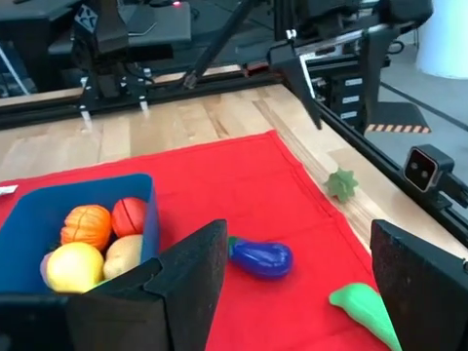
[request] Which way should the camera turn, right or left, for the yellow plastic toy lemon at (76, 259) to leave the frame before whatever is at the centre of the current view does?
[reply] right
[request] If you read the photo like a line of English text, does the yellow plastic toy lemon come before or after the middle?
[reply] before
